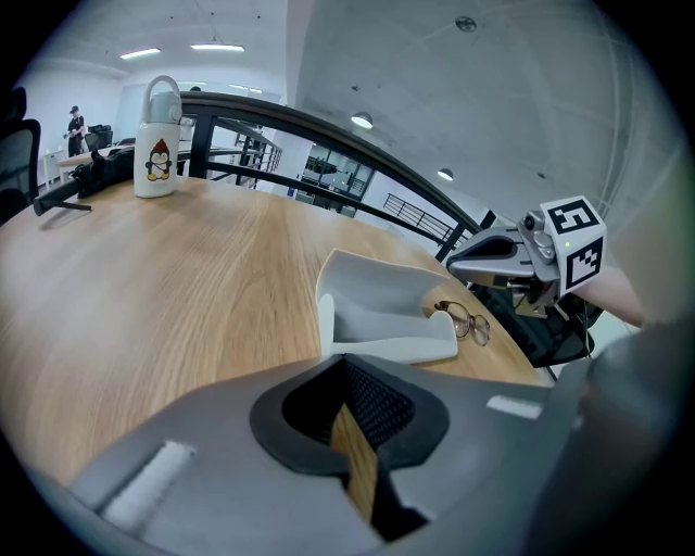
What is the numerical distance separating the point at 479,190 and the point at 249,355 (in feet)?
18.817

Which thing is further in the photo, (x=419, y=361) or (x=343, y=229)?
(x=343, y=229)

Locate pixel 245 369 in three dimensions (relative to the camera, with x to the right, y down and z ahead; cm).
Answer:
(-6.2, 6.5, 8.9)

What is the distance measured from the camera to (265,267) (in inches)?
6.88

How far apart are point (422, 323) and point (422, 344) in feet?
0.170

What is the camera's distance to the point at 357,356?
0.099 metres

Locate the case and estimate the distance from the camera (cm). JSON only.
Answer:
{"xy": [380, 316], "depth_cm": 18.0}

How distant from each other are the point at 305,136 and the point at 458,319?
0.664m

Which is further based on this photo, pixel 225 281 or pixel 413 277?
pixel 413 277

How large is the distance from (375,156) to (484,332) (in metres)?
0.642

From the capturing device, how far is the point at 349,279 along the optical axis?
0.558 ft

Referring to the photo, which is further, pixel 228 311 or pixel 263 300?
pixel 263 300

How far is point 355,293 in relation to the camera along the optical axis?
0.178 metres

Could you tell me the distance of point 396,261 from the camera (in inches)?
14.05

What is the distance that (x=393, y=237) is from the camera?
0.536m

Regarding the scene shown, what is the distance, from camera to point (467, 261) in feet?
0.570

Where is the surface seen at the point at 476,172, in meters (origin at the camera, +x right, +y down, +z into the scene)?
(3.655, -2.693, 3.257)

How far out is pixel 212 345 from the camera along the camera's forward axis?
0.294 feet

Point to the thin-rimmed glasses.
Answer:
(466, 323)
